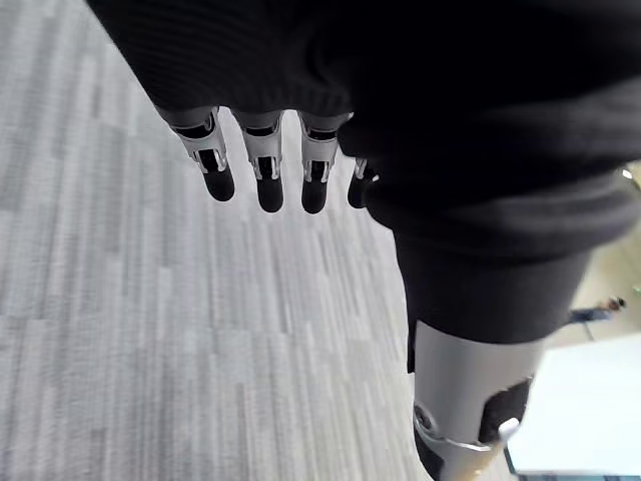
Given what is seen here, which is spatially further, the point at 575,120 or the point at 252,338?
the point at 252,338

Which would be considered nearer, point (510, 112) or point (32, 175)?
point (510, 112)

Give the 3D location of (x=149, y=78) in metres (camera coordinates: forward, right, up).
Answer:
(0.080, -0.047, 0.046)

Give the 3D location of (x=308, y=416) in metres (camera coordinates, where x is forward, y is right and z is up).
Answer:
(0.773, -0.045, -0.419)

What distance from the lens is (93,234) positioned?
20.99 inches

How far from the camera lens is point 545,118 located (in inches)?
3.28

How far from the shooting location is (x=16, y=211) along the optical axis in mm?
464

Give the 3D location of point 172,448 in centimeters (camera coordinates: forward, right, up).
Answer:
(52.7, -26.6, -34.0)

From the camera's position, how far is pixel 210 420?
589mm

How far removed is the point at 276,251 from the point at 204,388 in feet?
1.263

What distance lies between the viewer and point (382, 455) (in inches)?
36.65

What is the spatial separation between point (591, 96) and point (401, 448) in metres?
1.176

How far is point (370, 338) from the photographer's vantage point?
3.497ft

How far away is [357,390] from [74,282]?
769 millimetres

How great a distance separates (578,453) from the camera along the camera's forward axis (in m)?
1.829

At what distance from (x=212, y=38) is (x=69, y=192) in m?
0.628

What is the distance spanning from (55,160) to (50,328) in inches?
11.32

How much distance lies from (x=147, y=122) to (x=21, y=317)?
0.452m

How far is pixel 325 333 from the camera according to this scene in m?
0.903

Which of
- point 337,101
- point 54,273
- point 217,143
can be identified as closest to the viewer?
point 337,101

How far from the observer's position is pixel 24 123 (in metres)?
0.507

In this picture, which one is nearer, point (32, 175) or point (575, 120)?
point (575, 120)

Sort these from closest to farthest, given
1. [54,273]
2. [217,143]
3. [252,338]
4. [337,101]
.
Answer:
[337,101]
[217,143]
[54,273]
[252,338]
